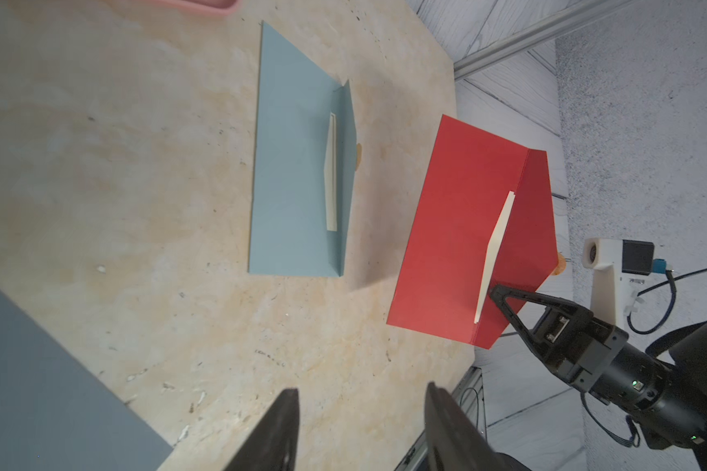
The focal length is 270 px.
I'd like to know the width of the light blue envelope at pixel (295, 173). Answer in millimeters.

Roughly 108 mm.

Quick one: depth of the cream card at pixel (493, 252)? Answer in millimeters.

Roughly 291 mm.

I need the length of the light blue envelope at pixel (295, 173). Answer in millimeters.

Roughly 219 mm.

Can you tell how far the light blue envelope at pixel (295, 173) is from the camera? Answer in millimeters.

Roughly 274 mm.

